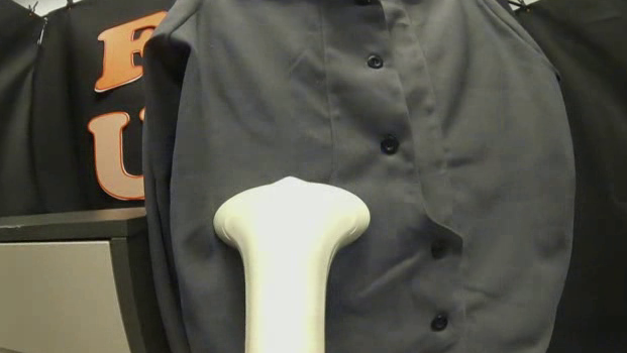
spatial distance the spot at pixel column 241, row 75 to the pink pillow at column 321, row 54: not found
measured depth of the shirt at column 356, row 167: 0.288 meters
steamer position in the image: column 287, row 339
